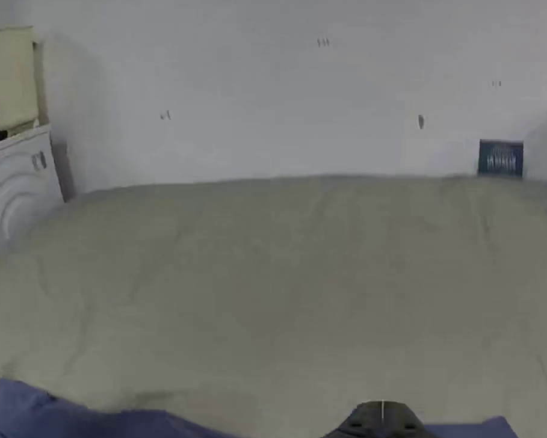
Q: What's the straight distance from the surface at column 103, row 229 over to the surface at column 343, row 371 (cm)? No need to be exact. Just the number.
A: 82
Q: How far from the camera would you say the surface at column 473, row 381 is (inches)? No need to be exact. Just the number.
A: 12
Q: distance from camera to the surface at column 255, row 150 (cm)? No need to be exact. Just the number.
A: 127
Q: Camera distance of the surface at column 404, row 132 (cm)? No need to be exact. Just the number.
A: 110
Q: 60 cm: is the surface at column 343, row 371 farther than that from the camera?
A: no
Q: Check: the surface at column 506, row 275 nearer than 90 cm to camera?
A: yes
